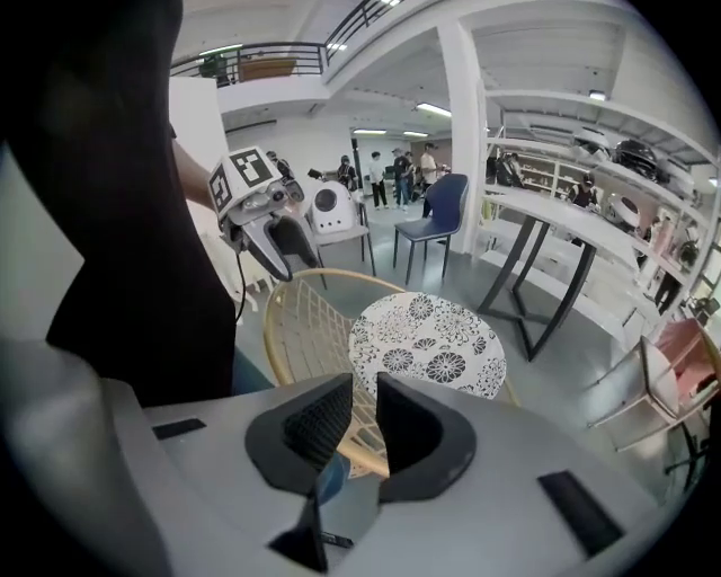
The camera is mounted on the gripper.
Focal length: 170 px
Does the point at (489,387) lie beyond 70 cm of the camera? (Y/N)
N.
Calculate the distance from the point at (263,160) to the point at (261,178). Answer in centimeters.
About 3.6 cm.
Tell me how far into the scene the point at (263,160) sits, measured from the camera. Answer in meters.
About 0.189 m.
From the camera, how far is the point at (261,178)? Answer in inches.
About 7.3 in.
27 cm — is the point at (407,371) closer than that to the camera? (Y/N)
N.
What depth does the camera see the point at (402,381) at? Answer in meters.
About 0.093 m.
